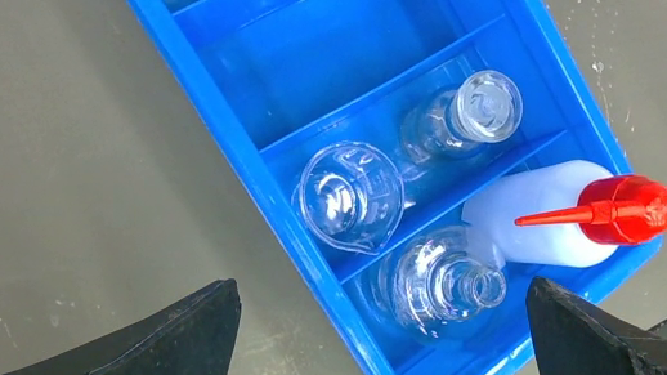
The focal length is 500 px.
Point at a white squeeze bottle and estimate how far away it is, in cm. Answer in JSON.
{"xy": [567, 213], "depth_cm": 22.5}
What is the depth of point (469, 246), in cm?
30.1
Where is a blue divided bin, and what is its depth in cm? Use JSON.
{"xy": [298, 53], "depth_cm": 33.2}
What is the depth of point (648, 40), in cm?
42.2
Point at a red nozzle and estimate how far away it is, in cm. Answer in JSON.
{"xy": [626, 208], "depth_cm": 22.4}
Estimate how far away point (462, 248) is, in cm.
29.7
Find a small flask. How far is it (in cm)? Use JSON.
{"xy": [471, 116], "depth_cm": 26.7}
